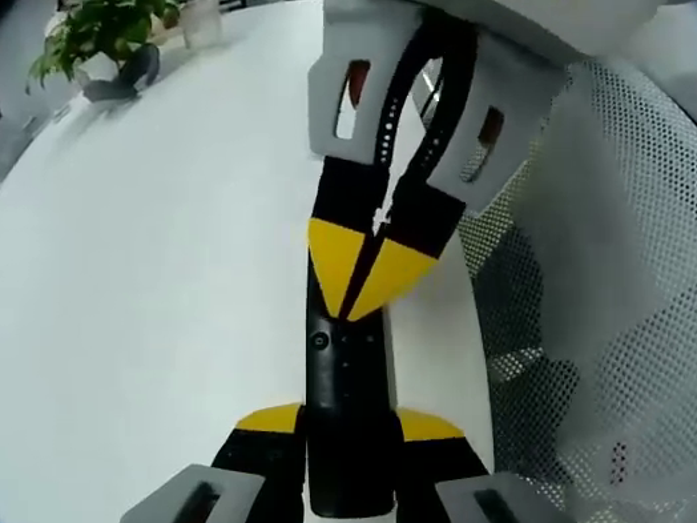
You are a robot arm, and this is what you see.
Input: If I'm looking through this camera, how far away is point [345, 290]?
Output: 0.125m
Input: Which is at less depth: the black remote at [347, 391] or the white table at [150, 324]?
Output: The black remote
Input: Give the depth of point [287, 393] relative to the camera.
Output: 0.138m
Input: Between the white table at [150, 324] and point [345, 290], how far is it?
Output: 0.138m
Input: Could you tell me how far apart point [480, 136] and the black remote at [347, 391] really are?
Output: 0.114m
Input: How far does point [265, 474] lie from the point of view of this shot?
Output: 0.060m
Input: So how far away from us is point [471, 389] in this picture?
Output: 0.136m
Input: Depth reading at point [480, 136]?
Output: 0.083m
